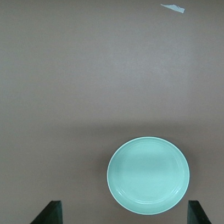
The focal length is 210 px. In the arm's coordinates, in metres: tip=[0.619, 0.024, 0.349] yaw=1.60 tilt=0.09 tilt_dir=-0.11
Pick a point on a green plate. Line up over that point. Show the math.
Green plate: at (148, 176)
Where the gripper would land: (136, 123)
Offset right in the image: about 0.027 m
Offset up in the image: about -0.133 m
Image right, in the arm's axes = (cos(yaw), sin(yaw)) = (cos(1.60), sin(1.60)) = (-0.029, 1.000)
Image up, in the arm's axes = (-sin(yaw), cos(yaw)) = (-1.000, -0.029)
Move = offset right * image right + offset up * image up = 0.027 * (-0.029, 1.000) + (-0.133) * (-1.000, -0.029) = (0.132, 0.031) m
New position = tip + move = (0.619, 0.024) + (0.132, 0.031) = (0.751, 0.055) m
Distance to move = sqrt(0.132^2 + 0.031^2) = 0.136 m
Lined up before the move (within 0.02 m)? 0.136 >= 0.02, so no
